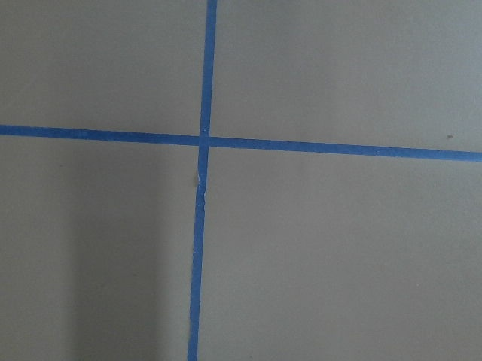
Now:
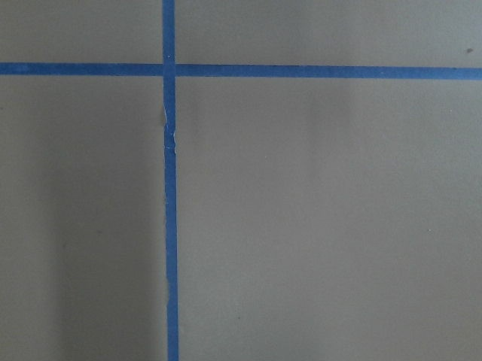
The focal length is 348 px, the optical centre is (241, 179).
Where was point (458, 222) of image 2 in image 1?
[441, 279]
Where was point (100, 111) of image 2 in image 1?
[144, 172]
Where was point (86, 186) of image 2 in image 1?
[126, 234]
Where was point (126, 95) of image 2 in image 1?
[167, 160]
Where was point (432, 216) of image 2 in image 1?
[419, 272]
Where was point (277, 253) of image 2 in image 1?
[286, 299]
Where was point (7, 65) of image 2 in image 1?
[70, 131]
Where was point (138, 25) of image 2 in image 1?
[182, 104]
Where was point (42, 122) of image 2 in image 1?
[95, 179]
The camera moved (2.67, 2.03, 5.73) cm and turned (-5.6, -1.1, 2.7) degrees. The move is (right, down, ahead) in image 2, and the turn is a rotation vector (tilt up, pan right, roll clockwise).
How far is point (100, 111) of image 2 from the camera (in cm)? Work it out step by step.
Same point in image 1: (144, 172)
Lens distortion: small
With the camera's turn undone = (144, 172) rotated by (5.6, 1.1, -2.7) degrees = (150, 142)
Shift in x = 150 − 100 = 50 px
Pixels from centre = 150 − 241 = -91 px
Depth = (focal length × move right − pixels from centre × move ahead) / shift = (348 × 2.67 − (-91) × 5.73) / 50 = (929.16 − (-521.43)) / 50 = 1450.59 / 50 = 29.0 cm
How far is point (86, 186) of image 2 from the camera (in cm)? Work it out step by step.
Same point in image 1: (126, 234)
Lens distortion: small
With the camera's turn undone = (126, 234) rotated by (5.6, 1.1, -2.7) degrees = (136, 204)
Shift in x = 136 − 86 = 50 px
Pixels from centre = 136 − 241 = -105 px
Depth = (focal length × move right − pixels from centre × move ahead) / shift = (348 × 2.67 − (-105) × 5.73) / 50 = (929.16 − (-601.65)) / 50 = 1530.81 / 50 = 30.6 cm
